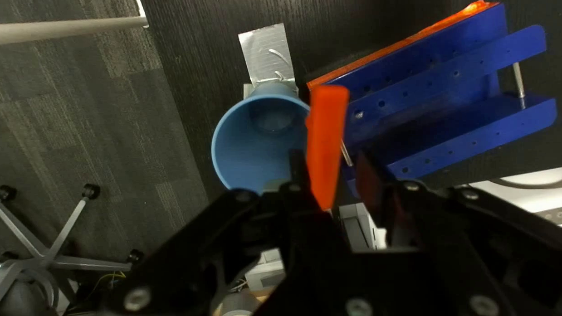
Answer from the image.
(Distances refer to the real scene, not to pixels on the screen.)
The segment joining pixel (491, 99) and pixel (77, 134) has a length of 61.2 inches.
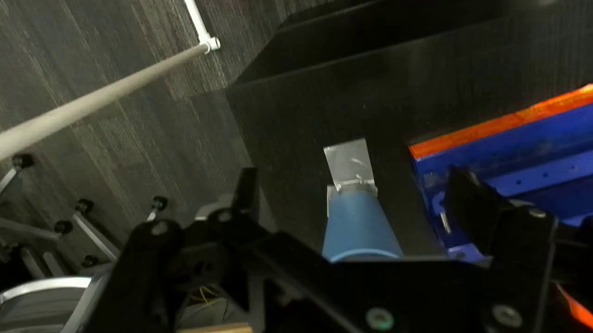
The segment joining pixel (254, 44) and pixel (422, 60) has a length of 41.2 inches.
